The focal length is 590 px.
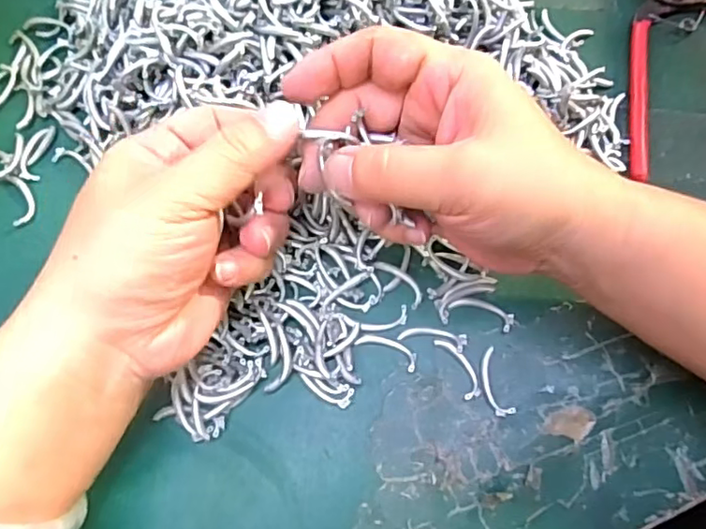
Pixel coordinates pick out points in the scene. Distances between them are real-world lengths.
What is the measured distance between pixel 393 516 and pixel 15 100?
282 millimetres

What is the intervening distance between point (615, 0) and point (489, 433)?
256mm

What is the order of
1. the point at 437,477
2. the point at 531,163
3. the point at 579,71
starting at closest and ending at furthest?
the point at 531,163, the point at 437,477, the point at 579,71

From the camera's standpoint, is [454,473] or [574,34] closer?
[454,473]

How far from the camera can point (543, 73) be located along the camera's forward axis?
0.295 metres

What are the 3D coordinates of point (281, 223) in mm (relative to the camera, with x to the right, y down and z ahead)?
(-28, -16, 232)

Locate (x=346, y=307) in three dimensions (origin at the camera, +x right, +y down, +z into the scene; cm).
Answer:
(-0.2, 2.0, 27.0)

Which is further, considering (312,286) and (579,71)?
(579,71)

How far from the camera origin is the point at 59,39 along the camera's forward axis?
32.6 cm

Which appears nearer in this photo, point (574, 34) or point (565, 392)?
point (565, 392)

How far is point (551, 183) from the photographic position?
0.197 m

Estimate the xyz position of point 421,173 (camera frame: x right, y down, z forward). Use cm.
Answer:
(2.3, -3.1, 19.6)

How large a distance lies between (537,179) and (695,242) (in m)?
0.065

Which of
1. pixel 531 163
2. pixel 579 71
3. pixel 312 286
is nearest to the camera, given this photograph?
pixel 531 163

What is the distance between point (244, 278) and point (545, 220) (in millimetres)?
113

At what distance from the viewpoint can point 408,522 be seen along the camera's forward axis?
9.57 inches

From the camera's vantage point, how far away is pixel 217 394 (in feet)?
0.830

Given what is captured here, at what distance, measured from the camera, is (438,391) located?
0.259m

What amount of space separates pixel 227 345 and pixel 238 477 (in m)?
0.054

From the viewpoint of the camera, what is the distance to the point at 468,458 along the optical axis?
0.250 metres

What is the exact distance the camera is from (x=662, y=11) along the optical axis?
317 mm

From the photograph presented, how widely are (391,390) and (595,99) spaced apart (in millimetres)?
184

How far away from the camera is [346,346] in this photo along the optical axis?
0.265m
